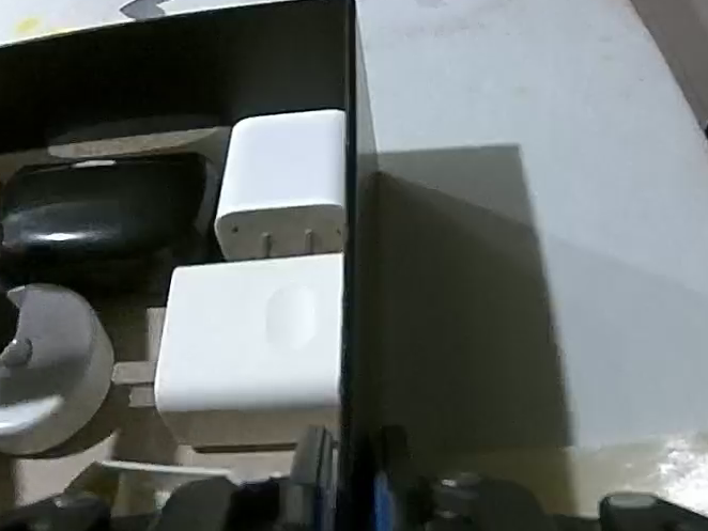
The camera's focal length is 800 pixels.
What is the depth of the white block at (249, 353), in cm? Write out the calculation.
Actual size: about 4.7 cm
Edges: (249, 262), (249, 444)
Size in the image = 444 - 262 = 182 px
Distance from the camera = focal length * actual size / size in the image = 800 * 4.7 / 182 = 20.7 cm
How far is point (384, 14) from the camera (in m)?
0.333
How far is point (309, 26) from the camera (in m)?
0.227
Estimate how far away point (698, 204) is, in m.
0.243
